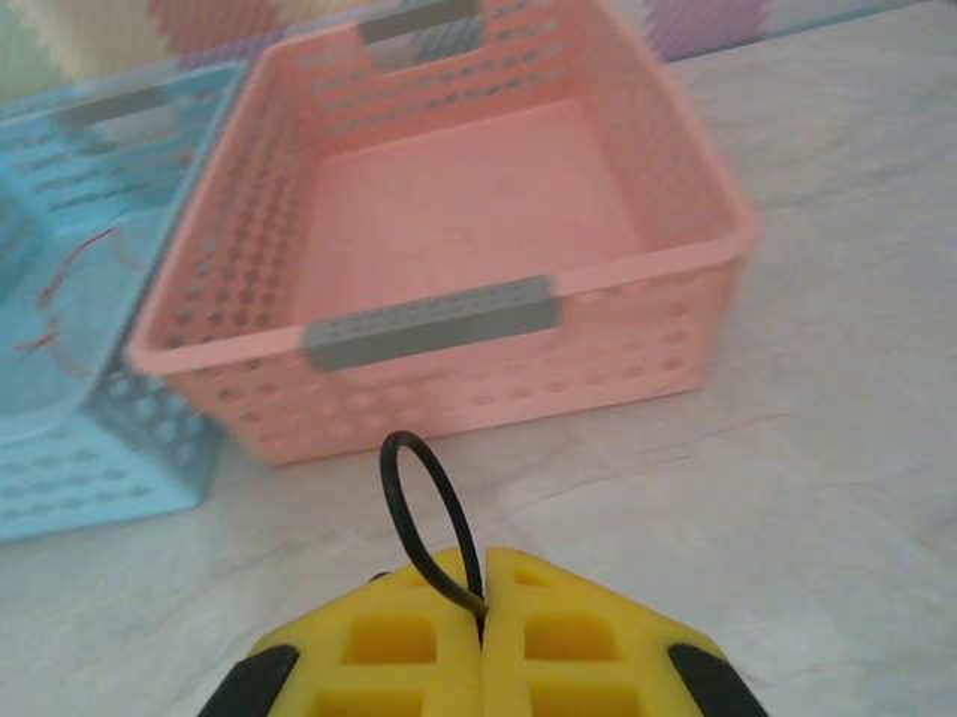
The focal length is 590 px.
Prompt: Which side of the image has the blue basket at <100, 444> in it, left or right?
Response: left

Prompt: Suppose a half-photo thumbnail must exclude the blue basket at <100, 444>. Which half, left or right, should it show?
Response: right

